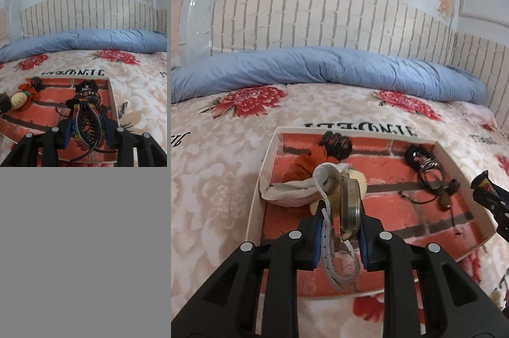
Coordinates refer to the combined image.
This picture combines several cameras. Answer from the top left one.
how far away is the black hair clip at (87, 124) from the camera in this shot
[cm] Close to 10.1 cm.
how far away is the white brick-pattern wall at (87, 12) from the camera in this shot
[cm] Close to 78.6 cm.
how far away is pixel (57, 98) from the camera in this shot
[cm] Close to 25.0 cm.
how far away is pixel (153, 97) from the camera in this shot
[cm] Close to 22.0 cm.
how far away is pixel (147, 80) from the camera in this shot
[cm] Close to 28.8 cm.
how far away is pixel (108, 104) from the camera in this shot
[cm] Close to 22.3 cm.
